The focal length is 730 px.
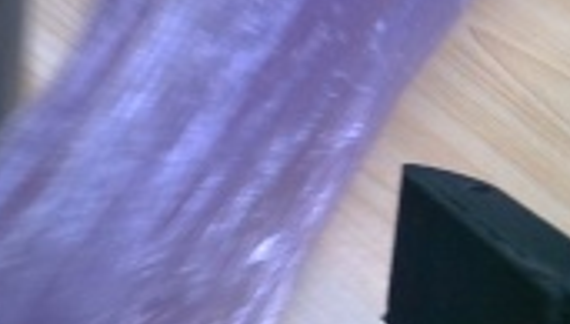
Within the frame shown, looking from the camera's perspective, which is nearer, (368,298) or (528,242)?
(528,242)

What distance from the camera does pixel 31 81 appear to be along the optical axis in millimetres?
196

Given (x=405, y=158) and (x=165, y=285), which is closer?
(x=165, y=285)

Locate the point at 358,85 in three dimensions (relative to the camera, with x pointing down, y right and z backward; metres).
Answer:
(-0.023, 0.020, -0.223)

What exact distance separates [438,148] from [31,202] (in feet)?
0.374

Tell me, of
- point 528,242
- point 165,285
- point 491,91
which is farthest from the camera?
point 491,91

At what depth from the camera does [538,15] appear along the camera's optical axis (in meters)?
0.261

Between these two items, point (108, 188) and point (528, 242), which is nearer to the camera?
point (528, 242)

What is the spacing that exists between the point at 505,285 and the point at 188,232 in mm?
110

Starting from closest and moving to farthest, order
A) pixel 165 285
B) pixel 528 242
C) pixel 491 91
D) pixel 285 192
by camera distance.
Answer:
pixel 528 242
pixel 165 285
pixel 285 192
pixel 491 91

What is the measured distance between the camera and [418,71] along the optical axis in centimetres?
23.3

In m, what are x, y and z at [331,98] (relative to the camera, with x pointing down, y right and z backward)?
(-0.018, 0.012, -0.218)

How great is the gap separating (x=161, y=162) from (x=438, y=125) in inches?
3.24

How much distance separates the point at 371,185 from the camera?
20.5 centimetres

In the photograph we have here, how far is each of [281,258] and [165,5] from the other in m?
0.089

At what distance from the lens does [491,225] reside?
8.9cm

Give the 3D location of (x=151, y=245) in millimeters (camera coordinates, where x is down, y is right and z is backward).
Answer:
(21, -33, -177)

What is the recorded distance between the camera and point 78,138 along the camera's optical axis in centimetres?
18.9

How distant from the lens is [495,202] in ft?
0.311

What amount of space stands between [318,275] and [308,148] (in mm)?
38

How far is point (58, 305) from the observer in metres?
0.162

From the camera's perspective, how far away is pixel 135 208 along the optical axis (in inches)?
7.13

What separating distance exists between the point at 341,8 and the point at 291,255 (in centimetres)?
9.0
